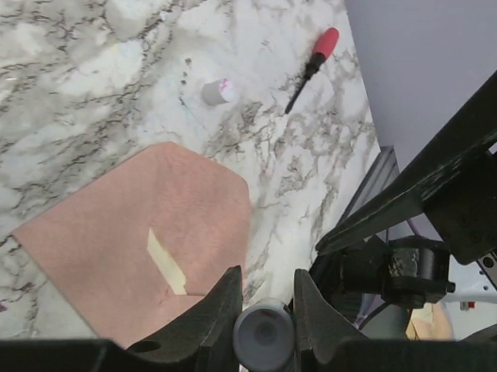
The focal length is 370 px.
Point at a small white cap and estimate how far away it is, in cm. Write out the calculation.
Location: (218, 91)
Edge pixels: (202, 98), (234, 87)
Size in the image = √((234 − 202)² + (98 − 87)²) = 34 px
Real size ≈ 3.0 cm
Depth = focal length × real size / size in the image = 370 × 3.0 / 34 = 32.6 cm
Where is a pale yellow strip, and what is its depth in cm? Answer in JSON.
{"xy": [167, 263], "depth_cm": 28.6}
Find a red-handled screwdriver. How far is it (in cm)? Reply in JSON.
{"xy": [325, 45], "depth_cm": 47.8}
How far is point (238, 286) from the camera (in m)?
0.123
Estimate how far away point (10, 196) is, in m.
0.203
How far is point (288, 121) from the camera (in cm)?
43.4
